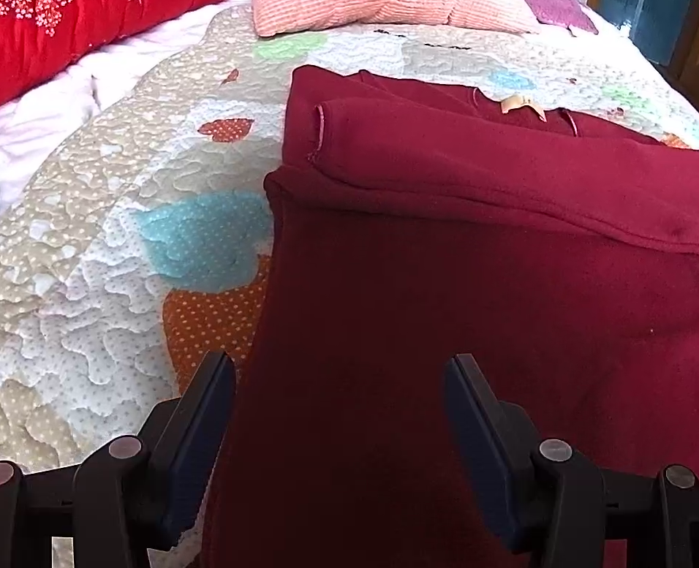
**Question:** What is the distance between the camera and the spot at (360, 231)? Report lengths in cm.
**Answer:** About 25.3cm.

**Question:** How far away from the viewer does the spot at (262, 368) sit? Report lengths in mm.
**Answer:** About 191mm.

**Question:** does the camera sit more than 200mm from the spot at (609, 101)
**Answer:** Yes.

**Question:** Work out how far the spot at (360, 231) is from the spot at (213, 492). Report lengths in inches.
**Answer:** About 6.3in.

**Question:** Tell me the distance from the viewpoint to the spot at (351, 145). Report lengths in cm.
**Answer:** About 27.5cm.

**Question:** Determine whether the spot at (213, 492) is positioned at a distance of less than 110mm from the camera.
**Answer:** No.

